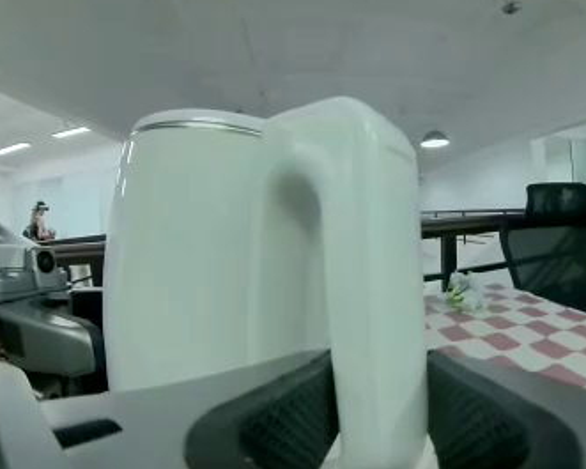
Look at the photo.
true distance the spot at (316, 4) to the spot at (310, 53) - 0.93 m.
further back: the spot at (310, 53) or the spot at (409, 103) - The spot at (409, 103).
camera-to-spot at (316, 4) distance - 2.57 m.
sensor-to-spot at (420, 123) distance - 5.22 m.
the spot at (517, 39) camera range - 2.33 m.
